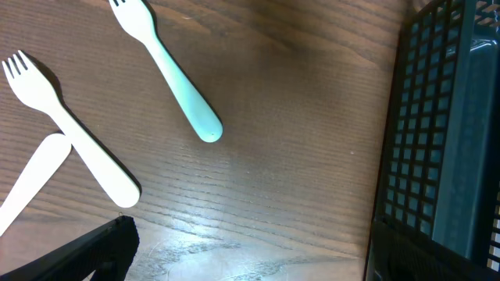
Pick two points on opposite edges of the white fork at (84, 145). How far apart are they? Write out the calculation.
Real size ≈ 15.7 cm
Edge pixels: (8, 61), (136, 202)
Size in the image = √((136 − 8)² + (202 − 61)²) = 190 px
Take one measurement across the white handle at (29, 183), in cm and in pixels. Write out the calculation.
Real size ≈ 1.9 cm
Edge pixels: (19, 176), (38, 190)
Size in the image = √((38 − 19)² + (190 − 176)²) = 24 px
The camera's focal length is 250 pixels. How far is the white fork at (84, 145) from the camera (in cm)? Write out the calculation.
Depth = focal length × real size / size in the image = 250 × 15.7 / 190 = 20.7 cm
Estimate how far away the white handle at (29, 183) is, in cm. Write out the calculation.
Depth = focal length × real size / size in the image = 250 × 1.9 / 24 = 19.8 cm
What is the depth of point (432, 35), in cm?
19.6
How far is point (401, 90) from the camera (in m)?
0.23
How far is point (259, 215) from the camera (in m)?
0.23
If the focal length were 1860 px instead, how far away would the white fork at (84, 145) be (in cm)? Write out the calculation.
Depth = focal length × real size / size in the image = 1860 × 15.7 / 190 = 153.7 cm
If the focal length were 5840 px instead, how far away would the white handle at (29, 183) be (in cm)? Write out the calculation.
Depth = focal length × real size / size in the image = 5840 × 1.9 / 24 = 462.3 cm
